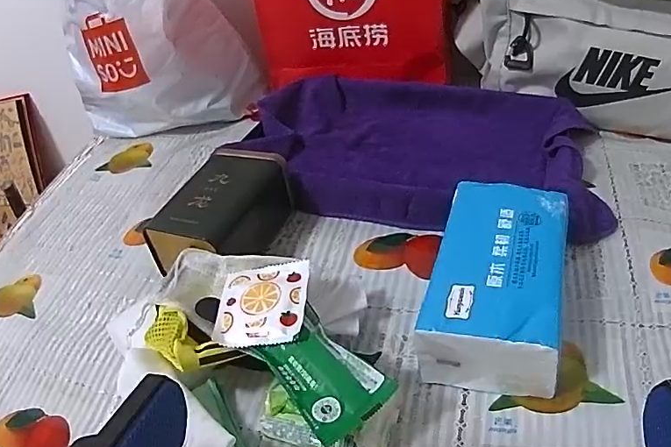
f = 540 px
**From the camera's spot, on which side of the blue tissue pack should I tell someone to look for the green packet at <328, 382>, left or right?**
Left.

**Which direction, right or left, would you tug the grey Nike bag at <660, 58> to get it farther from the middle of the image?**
Right.

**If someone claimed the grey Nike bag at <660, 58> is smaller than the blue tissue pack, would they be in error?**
Yes.

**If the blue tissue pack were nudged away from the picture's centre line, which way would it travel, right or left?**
Right.

